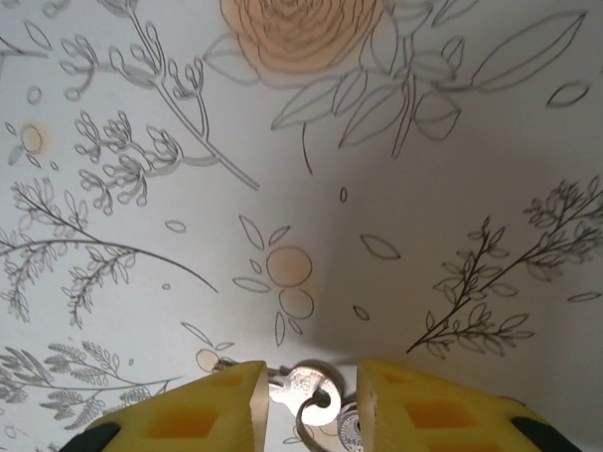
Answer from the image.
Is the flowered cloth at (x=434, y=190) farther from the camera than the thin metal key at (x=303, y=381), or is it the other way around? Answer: thin metal key
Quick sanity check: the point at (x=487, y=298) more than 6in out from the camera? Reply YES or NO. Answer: NO
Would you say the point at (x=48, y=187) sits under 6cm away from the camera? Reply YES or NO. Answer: NO
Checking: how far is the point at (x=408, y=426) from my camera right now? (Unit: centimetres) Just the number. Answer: 6.2
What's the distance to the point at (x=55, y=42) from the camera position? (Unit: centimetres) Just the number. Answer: 11.2
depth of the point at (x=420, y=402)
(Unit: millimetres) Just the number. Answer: 72
